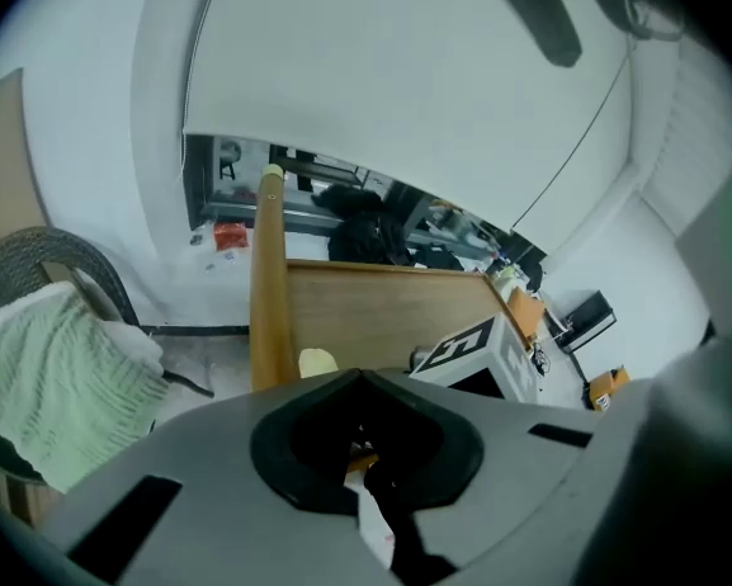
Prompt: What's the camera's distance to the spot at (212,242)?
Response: 54.7 cm

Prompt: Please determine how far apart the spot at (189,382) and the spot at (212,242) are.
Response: 46.9 cm

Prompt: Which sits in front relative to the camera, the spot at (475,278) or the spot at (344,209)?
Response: The spot at (475,278)

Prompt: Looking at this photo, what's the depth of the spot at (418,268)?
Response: 42.7 cm

